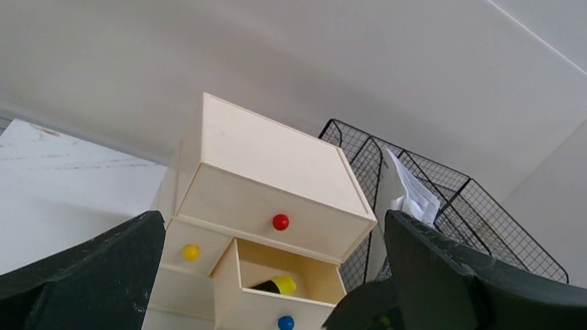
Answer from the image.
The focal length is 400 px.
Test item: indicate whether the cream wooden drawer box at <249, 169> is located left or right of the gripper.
left

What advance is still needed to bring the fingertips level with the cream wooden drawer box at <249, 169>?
19.5 centimetres

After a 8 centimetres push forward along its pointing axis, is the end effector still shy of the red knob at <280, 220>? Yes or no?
yes

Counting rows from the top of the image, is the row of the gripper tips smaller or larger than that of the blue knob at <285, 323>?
smaller

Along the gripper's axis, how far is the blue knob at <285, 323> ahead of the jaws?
6.8 centimetres

